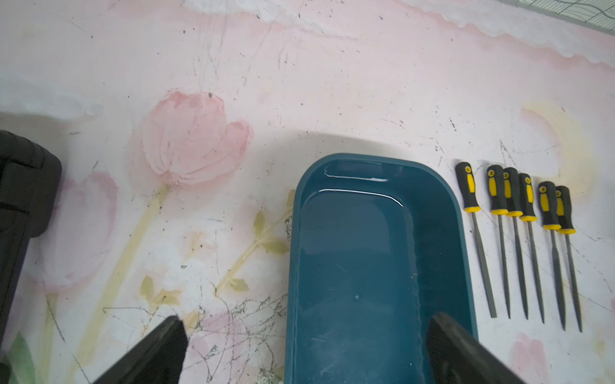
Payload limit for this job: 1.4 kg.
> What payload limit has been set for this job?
1.4 kg
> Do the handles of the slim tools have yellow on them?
Yes, the handles are black and yellow.
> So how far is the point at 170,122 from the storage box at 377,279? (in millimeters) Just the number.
278
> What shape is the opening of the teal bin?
A rectangle with rounded corners
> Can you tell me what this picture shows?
An empty dark teal bin sits on a pale flower-patterned surface, with a row of slim tools with black and yellow handles to its right and part of a black object at the left edge.
